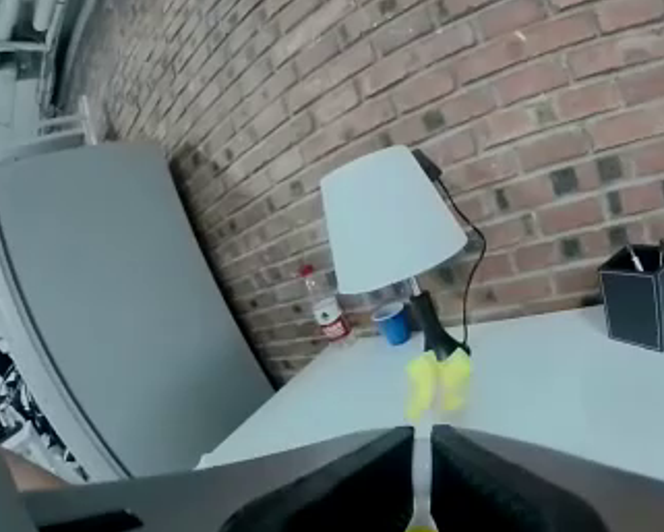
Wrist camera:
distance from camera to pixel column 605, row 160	352 mm
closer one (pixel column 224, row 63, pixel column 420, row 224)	pixel column 420, row 224
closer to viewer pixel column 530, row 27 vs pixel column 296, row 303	pixel column 530, row 27
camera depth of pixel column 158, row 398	769 mm
